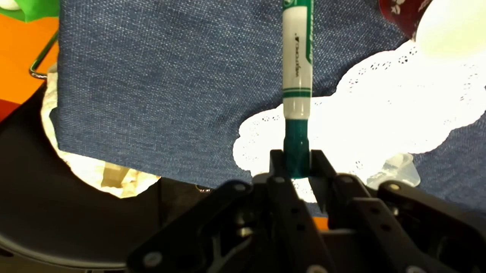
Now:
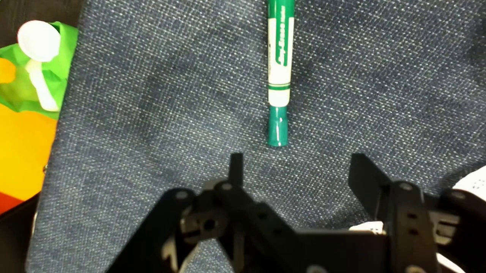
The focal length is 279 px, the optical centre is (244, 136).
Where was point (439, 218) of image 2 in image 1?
on the gripper
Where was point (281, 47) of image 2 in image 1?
out of view
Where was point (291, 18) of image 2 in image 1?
out of view
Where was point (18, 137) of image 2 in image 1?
out of view
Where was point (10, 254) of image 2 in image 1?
[34, 142]
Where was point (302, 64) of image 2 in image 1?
out of view
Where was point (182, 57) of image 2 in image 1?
out of view
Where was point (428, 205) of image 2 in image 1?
on the gripper
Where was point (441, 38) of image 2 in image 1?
out of view
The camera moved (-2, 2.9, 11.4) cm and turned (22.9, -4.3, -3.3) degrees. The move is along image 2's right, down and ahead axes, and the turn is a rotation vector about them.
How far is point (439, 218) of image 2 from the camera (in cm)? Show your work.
Match in image 1: it moves with the camera, so can't triangulate
Depth by eye ≈ 11.3 cm
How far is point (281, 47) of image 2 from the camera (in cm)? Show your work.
Match in image 1: out of view, so can't triangulate
Depth by eye ≈ 21.0 cm
